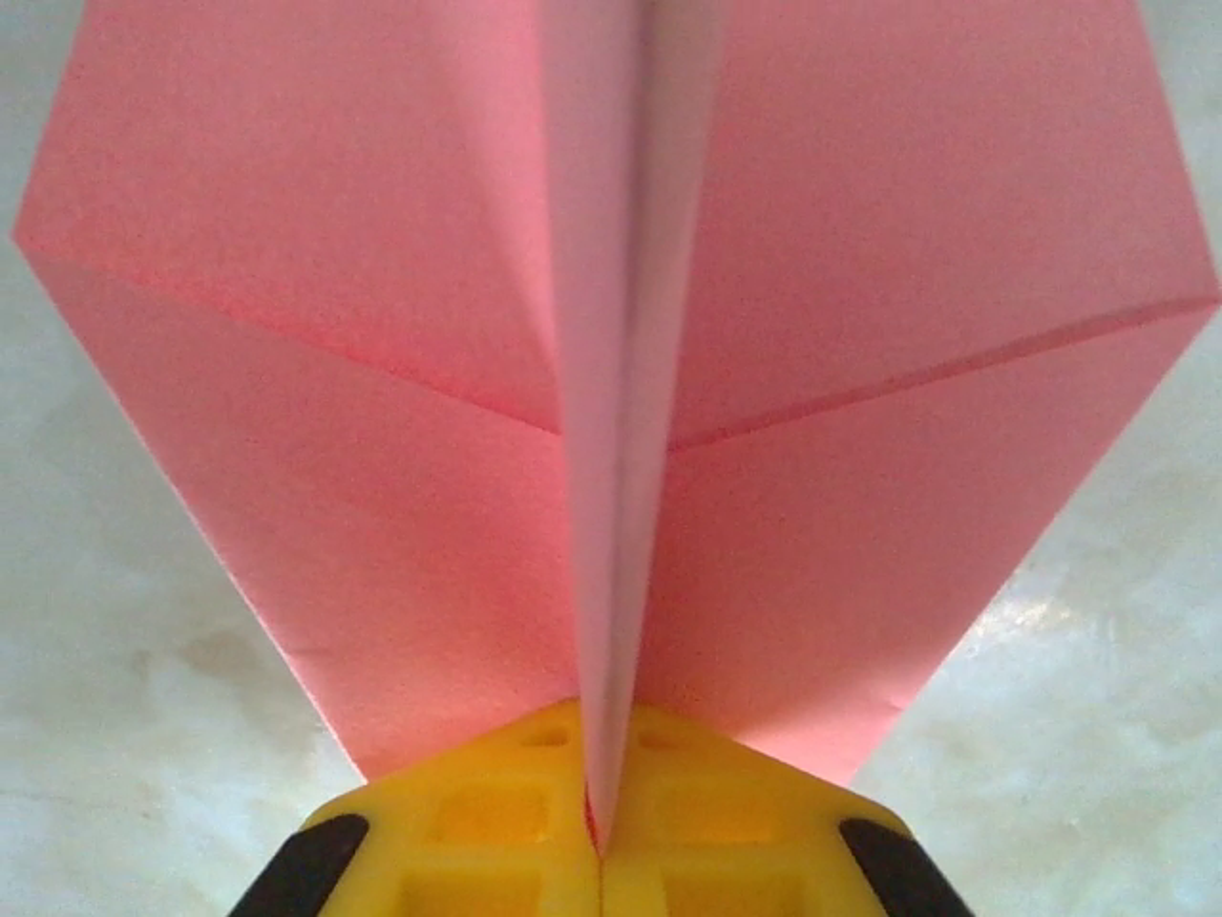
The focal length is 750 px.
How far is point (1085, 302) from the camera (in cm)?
8.2
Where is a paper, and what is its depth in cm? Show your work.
Pixel: (503, 319)
Edge pixels: (130, 418), (1127, 418)
Apparent size = 1127 − 130 = 997 px
Physical size ≈ 11.2 cm
Depth = focal length × physical size ÷ apparent size = 750 × 11.2 ÷ 997 = 8.4 cm
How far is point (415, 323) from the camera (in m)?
0.078
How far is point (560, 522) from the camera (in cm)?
8.4
